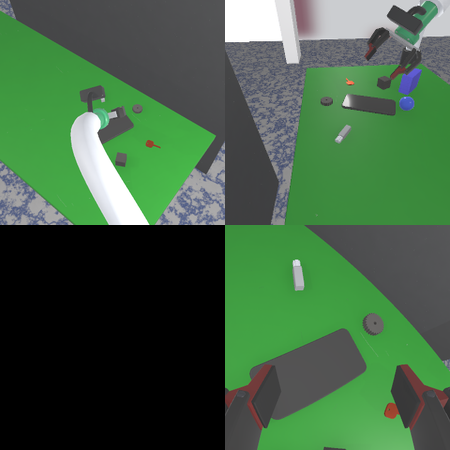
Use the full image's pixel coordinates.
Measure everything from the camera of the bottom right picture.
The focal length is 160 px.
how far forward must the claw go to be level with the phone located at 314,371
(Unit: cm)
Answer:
8.6 cm ahead.
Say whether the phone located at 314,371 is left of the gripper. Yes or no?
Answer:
yes
